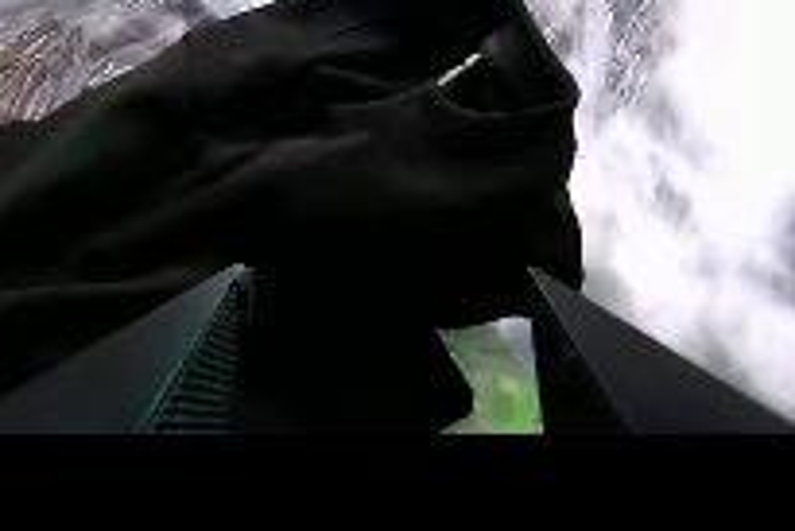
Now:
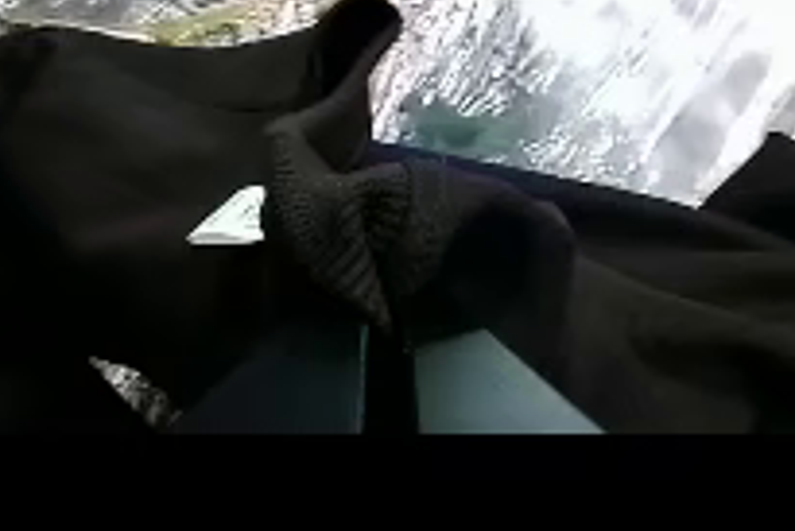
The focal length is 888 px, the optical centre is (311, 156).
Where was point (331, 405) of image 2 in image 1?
on the gripper
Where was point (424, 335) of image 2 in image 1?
on the gripper
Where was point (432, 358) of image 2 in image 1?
on the gripper
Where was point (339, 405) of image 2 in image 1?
on the gripper
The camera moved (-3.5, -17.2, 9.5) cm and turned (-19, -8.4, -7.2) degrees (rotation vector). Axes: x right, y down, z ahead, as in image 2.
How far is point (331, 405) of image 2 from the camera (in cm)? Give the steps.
In image 1: it moves with the camera, so can't triangulate
Depth by eye: about 11.0 cm
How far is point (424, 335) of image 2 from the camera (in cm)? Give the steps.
In image 1: it moves with the camera, so can't triangulate
Depth by eye: about 13.2 cm
